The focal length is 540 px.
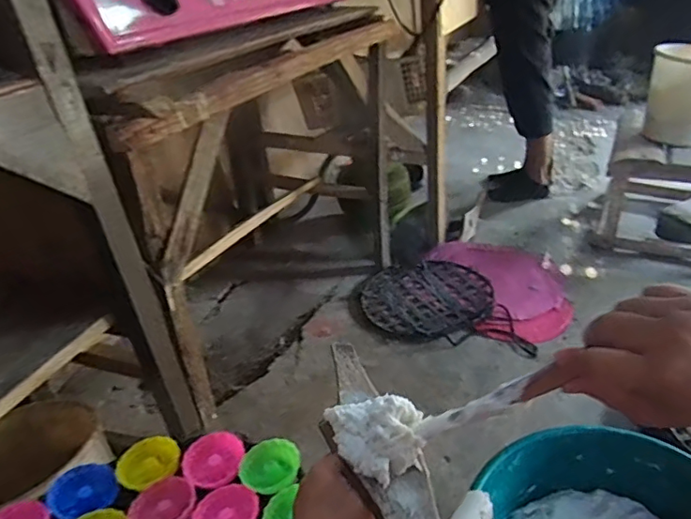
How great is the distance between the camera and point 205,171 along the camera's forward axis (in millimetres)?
906

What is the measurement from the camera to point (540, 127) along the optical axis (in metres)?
1.89

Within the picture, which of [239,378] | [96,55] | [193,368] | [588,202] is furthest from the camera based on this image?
[588,202]

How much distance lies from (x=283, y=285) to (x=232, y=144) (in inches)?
17.91

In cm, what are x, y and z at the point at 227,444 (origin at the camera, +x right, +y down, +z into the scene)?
(-12.8, 20.7, 62.0)

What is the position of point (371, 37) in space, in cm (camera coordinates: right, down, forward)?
(6.4, -47.2, 120.4)

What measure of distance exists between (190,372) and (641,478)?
0.77 meters

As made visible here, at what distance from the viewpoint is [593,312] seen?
55.11 inches

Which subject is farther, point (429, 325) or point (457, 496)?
point (429, 325)

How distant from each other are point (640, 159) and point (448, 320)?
2.621 feet

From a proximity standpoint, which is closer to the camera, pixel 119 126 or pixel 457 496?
pixel 119 126

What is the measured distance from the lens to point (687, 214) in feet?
5.57

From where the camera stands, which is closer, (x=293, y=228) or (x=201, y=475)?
(x=201, y=475)

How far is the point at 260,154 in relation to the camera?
1803 mm

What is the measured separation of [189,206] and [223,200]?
960 millimetres

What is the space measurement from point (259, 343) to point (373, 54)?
0.79 meters

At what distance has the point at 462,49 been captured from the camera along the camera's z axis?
264.0 centimetres

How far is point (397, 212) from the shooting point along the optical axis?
1.90m

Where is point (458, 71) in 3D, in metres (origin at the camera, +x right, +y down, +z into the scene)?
(0.562, -0.915, 2.681)

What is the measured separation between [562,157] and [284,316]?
1.66 metres

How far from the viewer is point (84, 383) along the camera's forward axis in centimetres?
138.1

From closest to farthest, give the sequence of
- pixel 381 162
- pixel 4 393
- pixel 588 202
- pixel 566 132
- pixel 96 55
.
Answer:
pixel 4 393
pixel 96 55
pixel 381 162
pixel 588 202
pixel 566 132

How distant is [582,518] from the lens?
0.82 m
